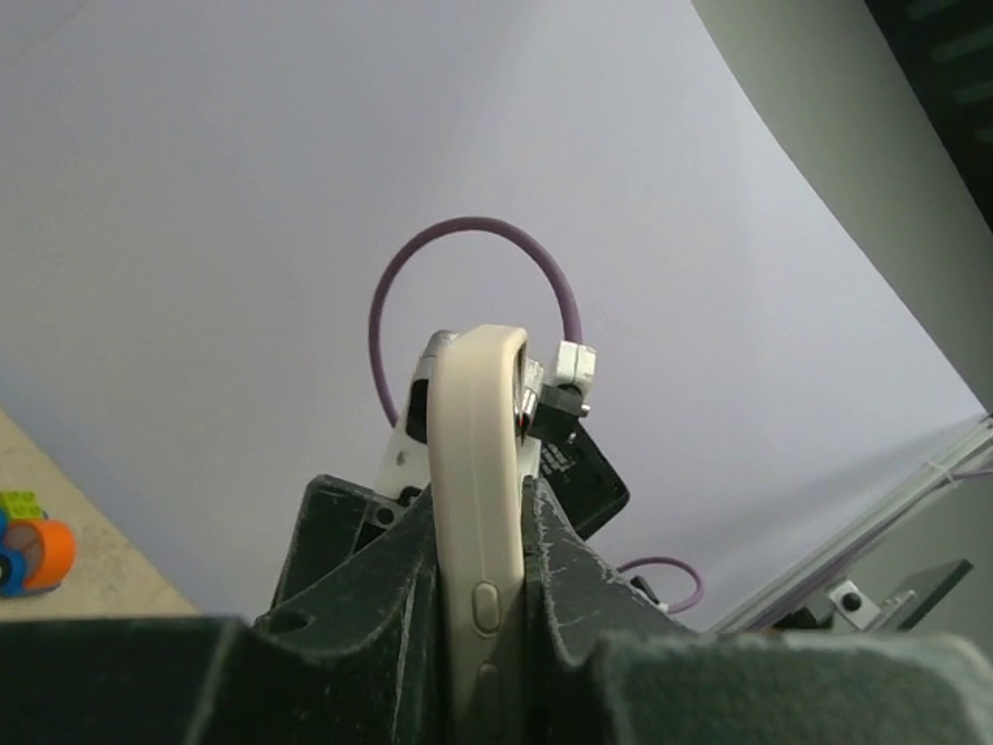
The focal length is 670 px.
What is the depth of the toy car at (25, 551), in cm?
63.2
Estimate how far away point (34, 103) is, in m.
0.716
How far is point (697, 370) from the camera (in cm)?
83.2
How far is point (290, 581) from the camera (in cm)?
21.0
